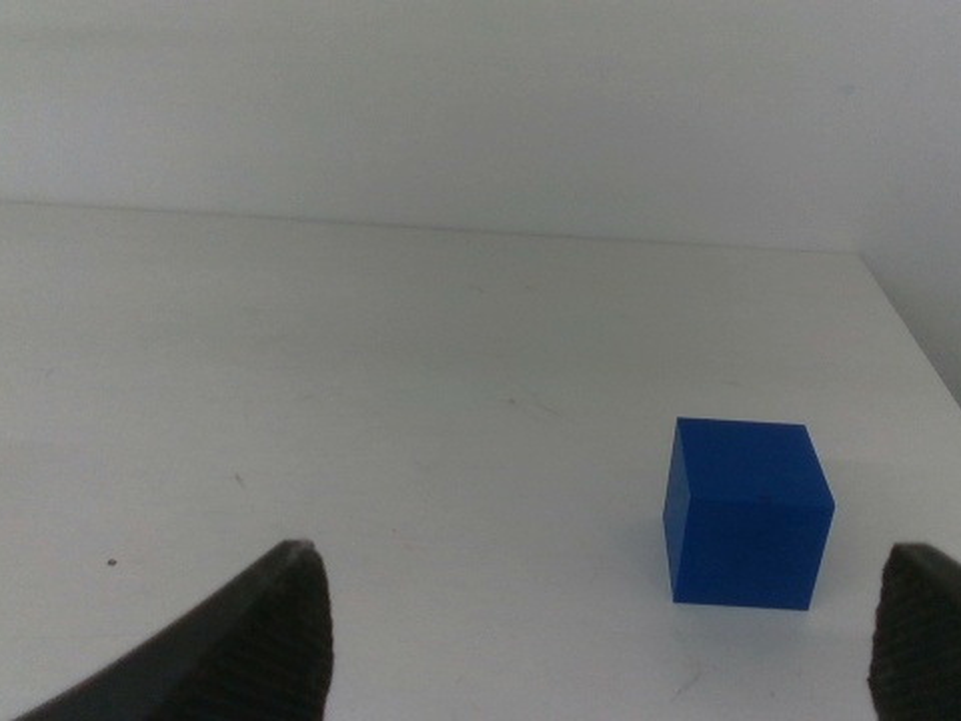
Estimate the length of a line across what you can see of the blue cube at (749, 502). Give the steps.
True size ≈ 6.9 cm
Opposite edges: (743, 605), (754, 423)
Size in pixels = √((754 − 743)² + (605 − 423)²) = 182 px
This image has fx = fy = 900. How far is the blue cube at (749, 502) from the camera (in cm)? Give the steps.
Depth = focal length × true size / size in pixels = 900 × 6.9 / 182 = 34.1 cm
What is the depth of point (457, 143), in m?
0.625
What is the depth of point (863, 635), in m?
0.335
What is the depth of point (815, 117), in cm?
61.3
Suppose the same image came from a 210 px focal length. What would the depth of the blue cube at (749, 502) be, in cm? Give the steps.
Depth = focal length × true size / size in pixels = 210 × 6.9 / 182 = 8.0 cm
